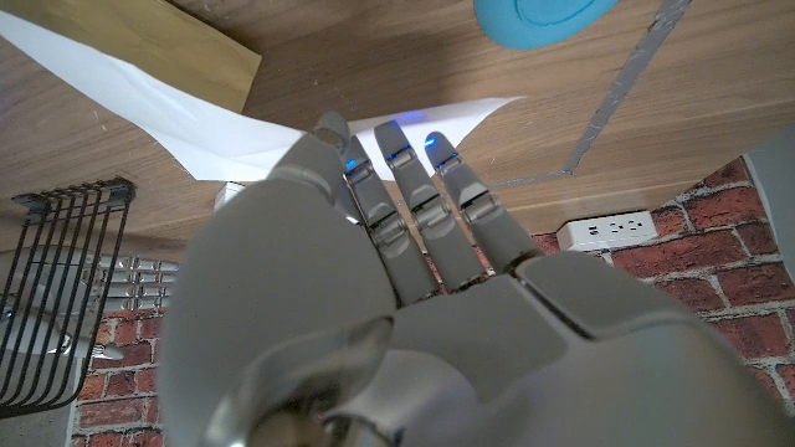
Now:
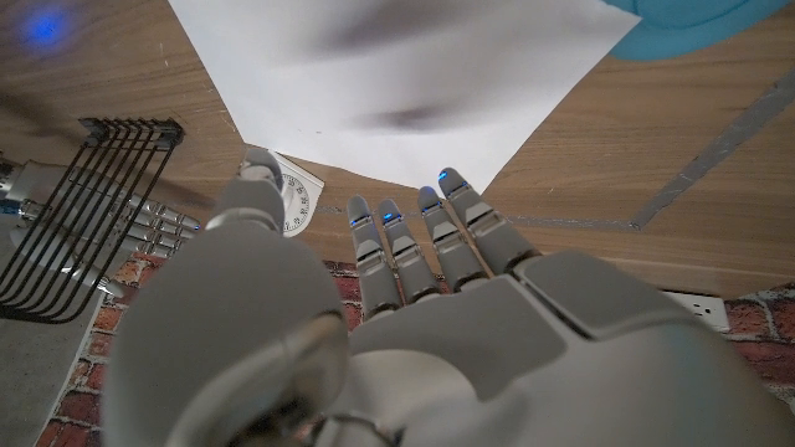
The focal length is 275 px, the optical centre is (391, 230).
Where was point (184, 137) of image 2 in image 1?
[136, 190]
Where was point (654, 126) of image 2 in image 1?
[559, 93]
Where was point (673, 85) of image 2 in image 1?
[564, 60]
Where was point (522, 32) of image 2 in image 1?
[435, 43]
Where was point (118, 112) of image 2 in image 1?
[57, 182]
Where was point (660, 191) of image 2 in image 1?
[578, 141]
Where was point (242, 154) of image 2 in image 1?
[199, 192]
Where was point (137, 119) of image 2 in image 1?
[80, 185]
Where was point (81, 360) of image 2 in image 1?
[74, 437]
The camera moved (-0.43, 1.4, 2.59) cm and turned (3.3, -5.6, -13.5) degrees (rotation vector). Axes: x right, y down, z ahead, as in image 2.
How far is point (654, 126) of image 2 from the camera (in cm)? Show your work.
In image 1: (559, 93)
Lens distortion: small, but non-square pixels can throw off triangulation
Depth ≈ 20.0 cm
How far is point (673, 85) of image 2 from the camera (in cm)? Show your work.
In image 1: (564, 60)
Lens distortion: small, but non-square pixels can throw off triangulation
Depth ≈ 17.4 cm
